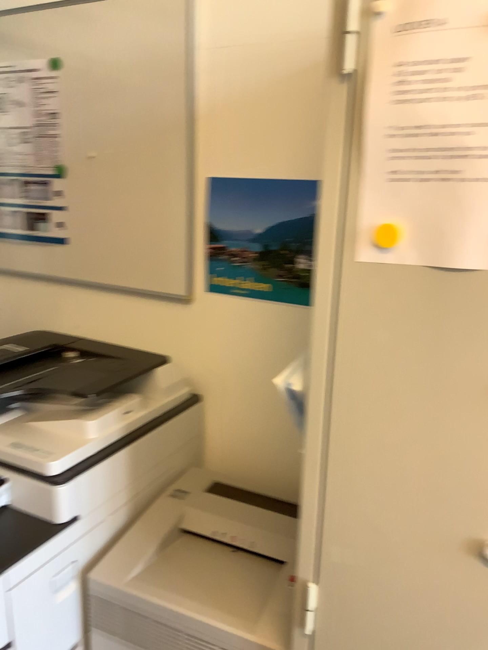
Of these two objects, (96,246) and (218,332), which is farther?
(96,246)

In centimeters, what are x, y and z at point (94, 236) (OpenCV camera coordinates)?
(-43, -24, 156)

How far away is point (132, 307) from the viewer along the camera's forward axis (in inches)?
61.1

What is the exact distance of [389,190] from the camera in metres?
0.65

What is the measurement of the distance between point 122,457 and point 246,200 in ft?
2.16

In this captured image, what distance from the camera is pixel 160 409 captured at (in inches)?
50.2

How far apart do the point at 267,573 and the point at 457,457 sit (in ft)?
1.91

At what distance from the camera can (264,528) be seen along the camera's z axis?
111cm

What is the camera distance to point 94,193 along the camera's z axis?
152 cm

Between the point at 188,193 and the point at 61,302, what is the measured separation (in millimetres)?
601

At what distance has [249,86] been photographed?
1.25 metres

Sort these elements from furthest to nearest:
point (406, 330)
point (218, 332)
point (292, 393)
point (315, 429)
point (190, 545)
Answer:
point (218, 332) > point (190, 545) > point (292, 393) > point (315, 429) > point (406, 330)

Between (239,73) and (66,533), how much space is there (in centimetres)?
106

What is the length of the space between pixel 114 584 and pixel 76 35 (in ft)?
4.39

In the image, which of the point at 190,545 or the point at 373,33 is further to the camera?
the point at 190,545

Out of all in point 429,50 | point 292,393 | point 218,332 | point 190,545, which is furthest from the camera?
point 218,332

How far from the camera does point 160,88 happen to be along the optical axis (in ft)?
4.43

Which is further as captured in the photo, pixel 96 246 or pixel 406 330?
pixel 96 246

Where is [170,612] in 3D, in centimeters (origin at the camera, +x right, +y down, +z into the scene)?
(-13, 54, 100)

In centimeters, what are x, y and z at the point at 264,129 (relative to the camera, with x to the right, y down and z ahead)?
(5, -44, 126)

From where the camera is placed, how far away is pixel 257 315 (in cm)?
136

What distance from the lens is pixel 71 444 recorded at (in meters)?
1.10

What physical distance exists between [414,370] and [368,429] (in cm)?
11
